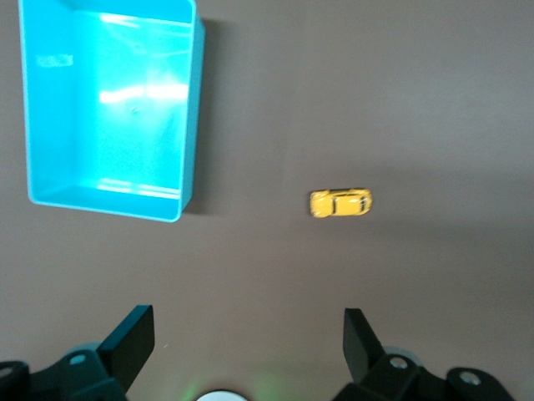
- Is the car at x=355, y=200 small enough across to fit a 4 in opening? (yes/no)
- yes
